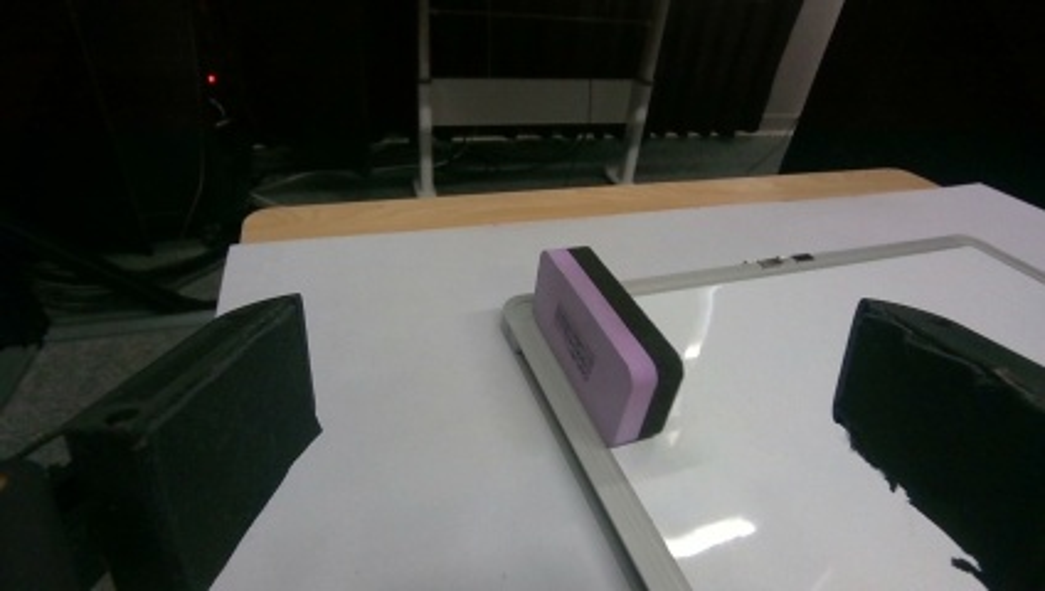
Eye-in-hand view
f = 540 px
Based on the photo, the length of the eraser at x=614, y=353 is estimated at 4 inches.
The eraser at x=614, y=353 is at a depth of 9 inches.
